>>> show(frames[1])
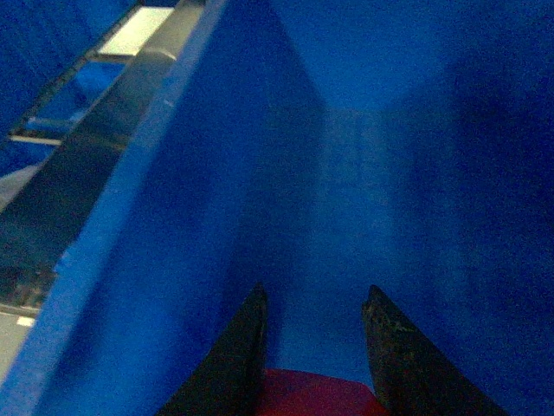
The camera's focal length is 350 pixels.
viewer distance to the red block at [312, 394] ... 7.1 centimetres.
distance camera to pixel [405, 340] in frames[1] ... 7.5 centimetres.
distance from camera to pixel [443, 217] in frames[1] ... 35.0 centimetres.
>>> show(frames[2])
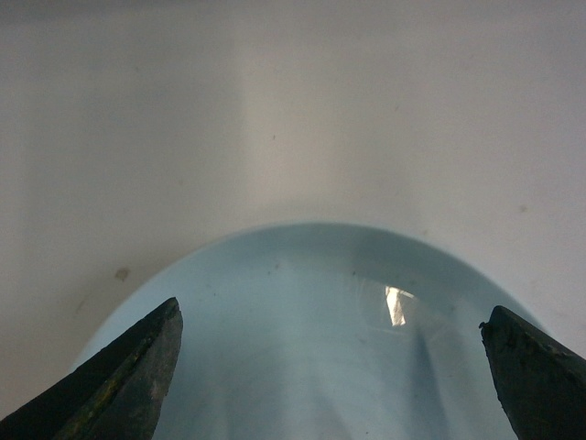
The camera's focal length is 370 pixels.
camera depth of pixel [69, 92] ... 17.9 centimetres.
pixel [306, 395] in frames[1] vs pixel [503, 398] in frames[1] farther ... Pixel [503, 398] in frames[1].
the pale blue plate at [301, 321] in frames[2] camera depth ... 13.7 centimetres.
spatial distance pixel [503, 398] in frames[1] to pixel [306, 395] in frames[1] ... 26.7 centimetres.
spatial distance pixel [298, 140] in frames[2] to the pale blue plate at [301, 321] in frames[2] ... 8.1 centimetres.
